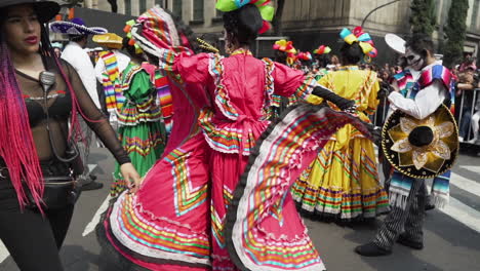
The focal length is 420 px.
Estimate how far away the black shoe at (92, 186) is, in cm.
552.3
